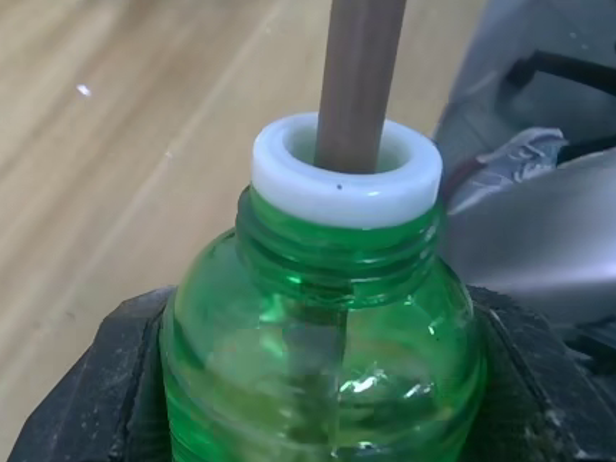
Query: distance from camera to the green liquid bottle seen at column 324, row 391?
[A] 63 mm
[B] 39 mm
Result: [A] 63 mm
Query: Need to know the nearer one: point column 529, row 253 or point column 258, row 246.
[A] point column 258, row 246
[B] point column 529, row 253
Result: [A] point column 258, row 246
Query: camera to point column 493, row 376 distance pls
[A] 144 mm
[B] 74 mm
[C] 279 mm
Result: [B] 74 mm
Query: Check whether point column 593, row 309 lies at a greater depth than point column 546, row 435.
[A] Yes
[B] No
Result: [A] Yes
